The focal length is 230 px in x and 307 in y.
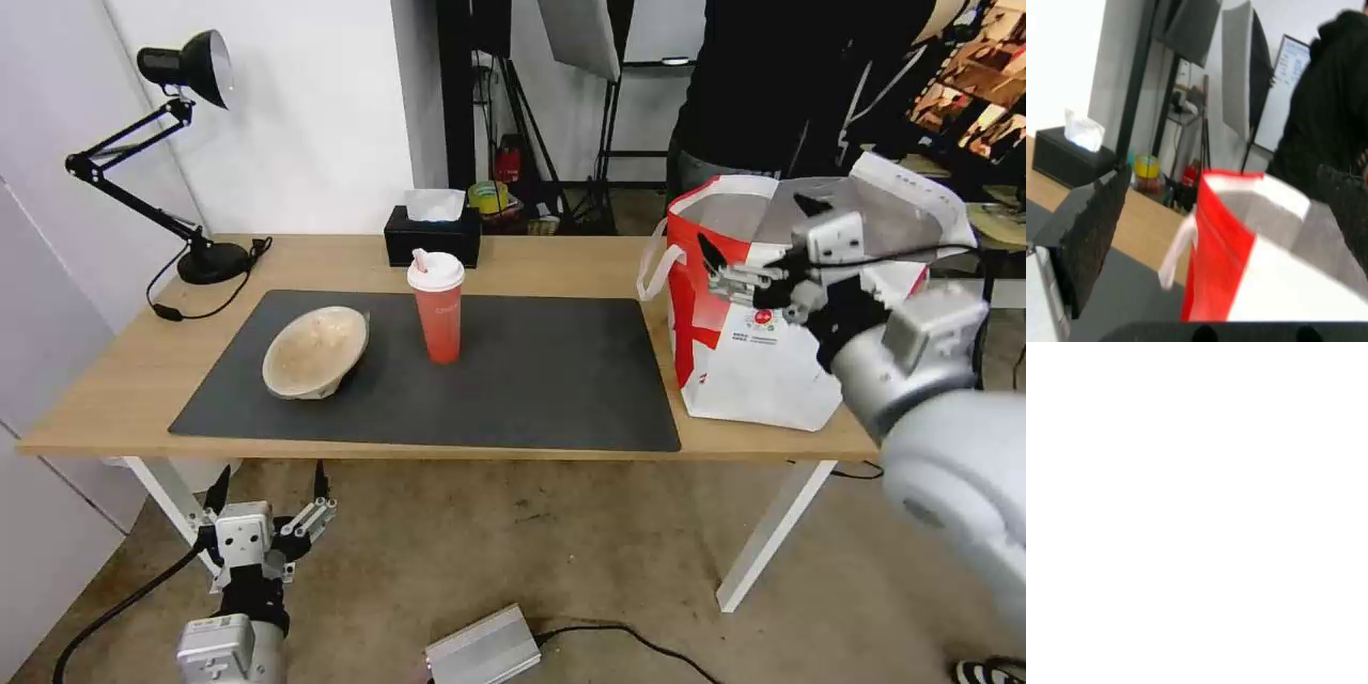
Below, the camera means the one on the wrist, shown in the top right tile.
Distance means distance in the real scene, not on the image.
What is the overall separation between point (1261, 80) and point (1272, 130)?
0.99 meters

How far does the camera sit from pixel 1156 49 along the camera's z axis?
3.708 ft

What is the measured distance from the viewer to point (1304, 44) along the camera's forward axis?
2.32 meters

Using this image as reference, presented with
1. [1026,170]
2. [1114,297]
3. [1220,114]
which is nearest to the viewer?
[1114,297]

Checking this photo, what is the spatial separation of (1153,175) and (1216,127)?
6.290 ft

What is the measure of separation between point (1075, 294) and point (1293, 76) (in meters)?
2.66

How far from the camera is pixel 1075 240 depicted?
3.05 inches

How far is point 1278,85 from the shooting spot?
2471 mm

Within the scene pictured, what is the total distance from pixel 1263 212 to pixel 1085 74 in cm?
70.5

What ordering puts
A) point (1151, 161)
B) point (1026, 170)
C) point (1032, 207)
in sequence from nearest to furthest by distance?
point (1032, 207) → point (1026, 170) → point (1151, 161)

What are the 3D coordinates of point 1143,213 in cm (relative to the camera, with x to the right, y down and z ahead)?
(-17.4, 10.3, 75.7)

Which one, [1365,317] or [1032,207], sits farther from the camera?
[1032,207]

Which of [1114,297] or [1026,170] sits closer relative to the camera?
[1114,297]

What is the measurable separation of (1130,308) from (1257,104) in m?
1.58

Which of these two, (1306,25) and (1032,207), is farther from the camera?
(1306,25)

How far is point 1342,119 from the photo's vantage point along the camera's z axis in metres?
0.81

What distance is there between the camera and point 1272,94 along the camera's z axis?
2.52 meters

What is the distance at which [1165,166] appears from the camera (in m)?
1.96

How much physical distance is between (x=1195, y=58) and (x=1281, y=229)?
0.99 metres

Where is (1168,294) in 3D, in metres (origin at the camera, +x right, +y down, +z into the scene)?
(-0.066, 0.215, 0.536)

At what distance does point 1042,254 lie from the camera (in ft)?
0.23

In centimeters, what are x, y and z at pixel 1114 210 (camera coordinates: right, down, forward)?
(-3.7, 1.3, 10.6)

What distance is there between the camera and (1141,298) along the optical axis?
502 mm
